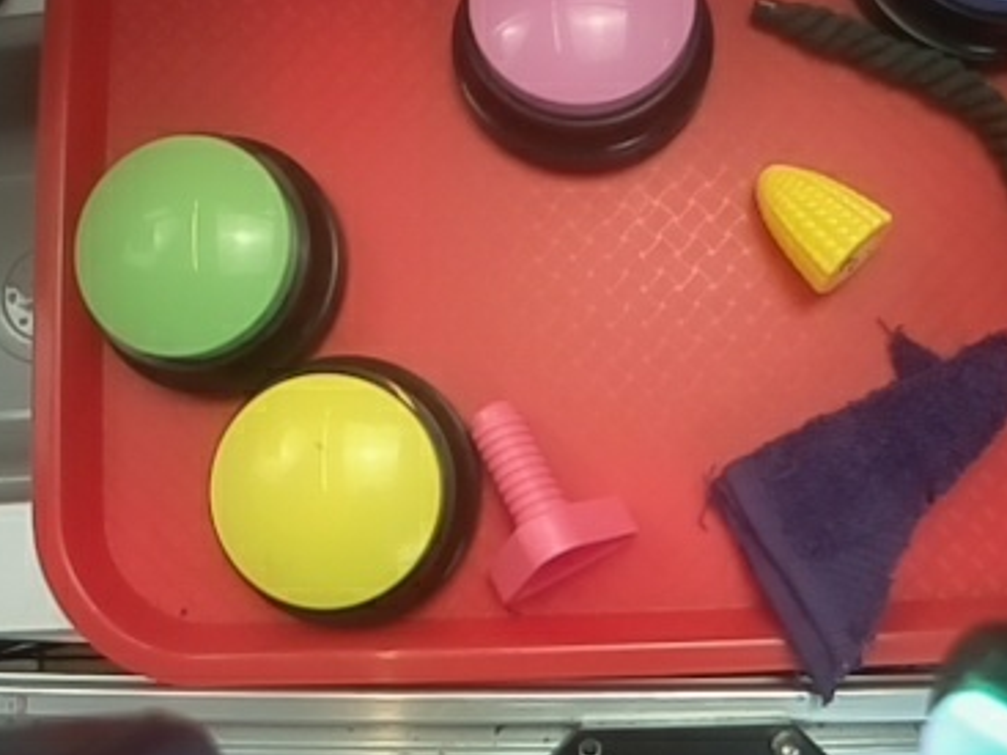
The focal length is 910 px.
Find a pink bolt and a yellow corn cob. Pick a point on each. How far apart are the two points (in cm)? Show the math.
Pink bolt: at (544, 514), depth ≈ 26.1 cm
Yellow corn cob: at (824, 223), depth ≈ 27.2 cm
Gap in the image plane ≈ 12.1 cm
Depth gap = 27.2 - 26.1 = 1.1 cm
Distance = √(gap in the image plane² + depth gap²) = √(12.1² + 1.1²) = 12.1 cm
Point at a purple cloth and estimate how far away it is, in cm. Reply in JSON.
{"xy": [873, 492], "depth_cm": 28.1}
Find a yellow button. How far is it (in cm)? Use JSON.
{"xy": [327, 492], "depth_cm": 26.8}
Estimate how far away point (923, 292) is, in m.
0.298
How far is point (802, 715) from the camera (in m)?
0.284
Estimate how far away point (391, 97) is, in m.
0.304
